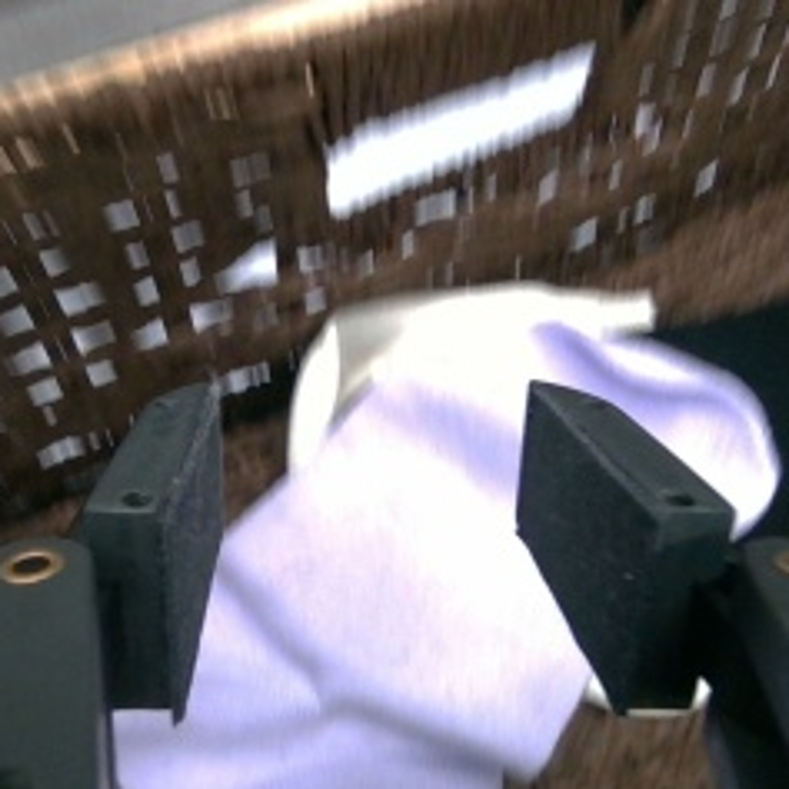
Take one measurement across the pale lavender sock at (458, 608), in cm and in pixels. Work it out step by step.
Real size ≈ 7.7 cm
Endpoints: (300, 473), (573, 707)
Size in pixels = √((573 - 300)² + (707 - 473)²) = 360 px
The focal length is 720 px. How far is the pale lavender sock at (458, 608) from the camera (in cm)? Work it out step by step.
Depth = focal length × real size / size in pixels = 720 × 7.7 / 360 = 15.4 cm
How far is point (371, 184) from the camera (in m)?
0.169
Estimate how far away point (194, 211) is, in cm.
15.1
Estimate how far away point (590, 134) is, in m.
0.192
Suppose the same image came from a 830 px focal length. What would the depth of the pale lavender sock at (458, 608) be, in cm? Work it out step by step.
Depth = focal length × real size / size in pixels = 830 × 7.7 / 360 = 17.8 cm
